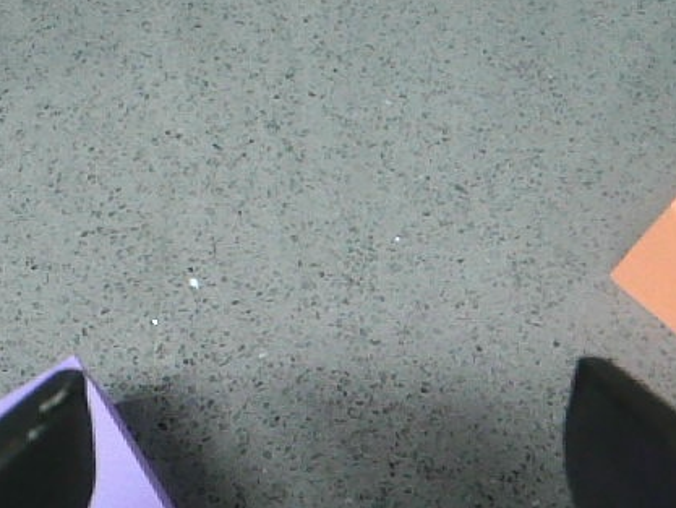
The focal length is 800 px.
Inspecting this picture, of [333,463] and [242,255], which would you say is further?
[242,255]

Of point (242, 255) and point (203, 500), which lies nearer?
point (203, 500)

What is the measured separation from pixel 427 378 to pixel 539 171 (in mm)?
106

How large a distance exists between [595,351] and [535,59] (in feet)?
0.460

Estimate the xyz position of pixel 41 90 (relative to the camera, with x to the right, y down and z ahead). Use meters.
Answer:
(-0.130, -0.072, 0.346)

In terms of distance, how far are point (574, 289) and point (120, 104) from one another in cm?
20.7

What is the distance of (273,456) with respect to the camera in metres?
0.289

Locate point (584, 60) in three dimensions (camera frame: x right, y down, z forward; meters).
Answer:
(0.115, -0.090, 0.371)

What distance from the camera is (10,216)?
0.320 meters

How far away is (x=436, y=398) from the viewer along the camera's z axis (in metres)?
0.302

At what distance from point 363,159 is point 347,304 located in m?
0.066

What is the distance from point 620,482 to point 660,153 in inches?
11.34

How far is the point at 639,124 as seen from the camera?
14.10 inches

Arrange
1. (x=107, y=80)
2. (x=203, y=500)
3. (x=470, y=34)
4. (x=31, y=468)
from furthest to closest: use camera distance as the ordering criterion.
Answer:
(x=470, y=34), (x=107, y=80), (x=203, y=500), (x=31, y=468)

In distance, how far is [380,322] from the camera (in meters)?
0.312

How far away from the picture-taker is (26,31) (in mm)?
358

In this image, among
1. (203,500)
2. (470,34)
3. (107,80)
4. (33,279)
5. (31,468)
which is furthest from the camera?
(470,34)

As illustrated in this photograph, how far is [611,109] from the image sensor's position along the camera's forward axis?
361 millimetres

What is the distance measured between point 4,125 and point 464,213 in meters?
0.199

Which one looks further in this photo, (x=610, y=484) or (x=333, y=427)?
(x=333, y=427)

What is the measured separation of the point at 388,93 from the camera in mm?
357

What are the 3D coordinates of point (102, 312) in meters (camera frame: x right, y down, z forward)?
(-0.090, 0.022, 0.307)

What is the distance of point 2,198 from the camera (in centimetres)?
32.4
